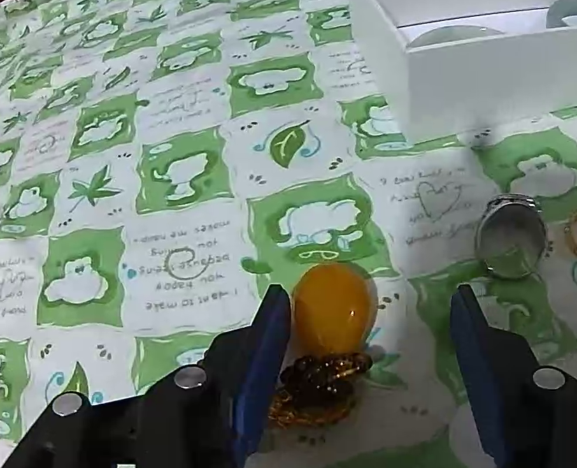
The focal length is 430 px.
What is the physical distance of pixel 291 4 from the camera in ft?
0.832

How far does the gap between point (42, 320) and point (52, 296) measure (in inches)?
0.43

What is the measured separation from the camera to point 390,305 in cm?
12.9

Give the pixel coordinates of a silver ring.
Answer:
(510, 244)

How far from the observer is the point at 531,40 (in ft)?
0.423

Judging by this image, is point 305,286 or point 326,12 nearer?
point 305,286

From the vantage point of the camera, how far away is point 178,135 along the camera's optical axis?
195 millimetres

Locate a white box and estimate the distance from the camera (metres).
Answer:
[552, 63], 0.138 metres

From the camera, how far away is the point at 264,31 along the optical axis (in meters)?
0.239

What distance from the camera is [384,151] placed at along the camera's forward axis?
0.544ft

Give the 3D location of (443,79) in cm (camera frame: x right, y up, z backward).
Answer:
(5.5, 5.6, -14.2)

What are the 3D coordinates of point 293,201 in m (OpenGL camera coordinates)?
(0.002, 0.012, -0.159)

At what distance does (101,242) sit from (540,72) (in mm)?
192

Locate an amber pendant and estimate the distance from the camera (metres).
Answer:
[332, 307], 0.122 metres

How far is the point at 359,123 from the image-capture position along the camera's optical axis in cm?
17.8

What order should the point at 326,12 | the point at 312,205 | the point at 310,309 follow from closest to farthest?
1. the point at 310,309
2. the point at 312,205
3. the point at 326,12

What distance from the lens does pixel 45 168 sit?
0.208 meters

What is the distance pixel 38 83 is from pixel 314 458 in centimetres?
31.2

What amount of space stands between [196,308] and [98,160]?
0.343 ft

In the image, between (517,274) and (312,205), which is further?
(312,205)
